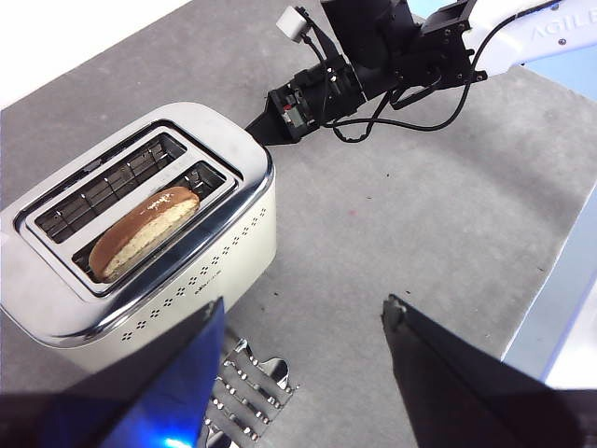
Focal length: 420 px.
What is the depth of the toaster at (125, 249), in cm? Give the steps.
Real size ≈ 24.7 cm
Opposite edges: (14, 320), (270, 157)
Size in the image = √((270 − 14)² + (320 − 157)²) = 303 px
Depth = focal length × real size / size in the image = 420 × 24.7 / 303 = 34.2 cm
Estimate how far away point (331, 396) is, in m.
0.47
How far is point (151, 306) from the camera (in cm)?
34.8
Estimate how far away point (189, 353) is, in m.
0.10
